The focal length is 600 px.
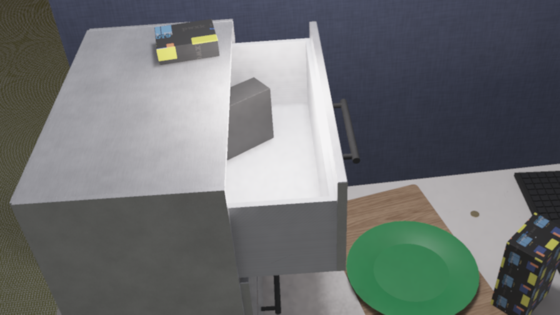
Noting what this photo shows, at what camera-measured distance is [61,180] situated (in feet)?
2.300

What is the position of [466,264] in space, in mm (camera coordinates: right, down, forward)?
(373, 213, 1196)

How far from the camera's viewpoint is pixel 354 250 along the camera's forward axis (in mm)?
1236

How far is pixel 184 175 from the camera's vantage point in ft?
2.283

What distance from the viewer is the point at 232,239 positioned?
28.40 inches

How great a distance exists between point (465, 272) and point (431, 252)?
0.273 feet

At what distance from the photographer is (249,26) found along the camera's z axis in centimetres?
145.1

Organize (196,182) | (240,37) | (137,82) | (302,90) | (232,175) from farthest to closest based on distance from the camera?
(240,37) → (302,90) → (232,175) → (137,82) → (196,182)

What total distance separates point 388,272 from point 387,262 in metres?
0.026

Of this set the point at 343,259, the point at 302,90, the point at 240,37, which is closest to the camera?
the point at 343,259

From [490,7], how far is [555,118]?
44.6cm

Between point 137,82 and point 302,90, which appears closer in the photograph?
point 137,82

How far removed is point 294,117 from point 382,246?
37.6cm

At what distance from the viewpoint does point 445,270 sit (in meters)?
1.197

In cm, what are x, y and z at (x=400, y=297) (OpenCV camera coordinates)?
(23.3, 27.0, 115.2)

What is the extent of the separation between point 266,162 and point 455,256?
0.494 metres

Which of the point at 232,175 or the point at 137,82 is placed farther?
the point at 232,175

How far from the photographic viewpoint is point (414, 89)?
161.5 cm

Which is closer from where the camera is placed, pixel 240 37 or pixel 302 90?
pixel 302 90

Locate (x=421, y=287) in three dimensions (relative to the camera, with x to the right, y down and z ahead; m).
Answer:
(0.276, 0.254, 1.168)

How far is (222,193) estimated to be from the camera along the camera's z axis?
674mm

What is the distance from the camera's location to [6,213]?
2.627 meters

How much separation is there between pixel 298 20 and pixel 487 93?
22.94 inches
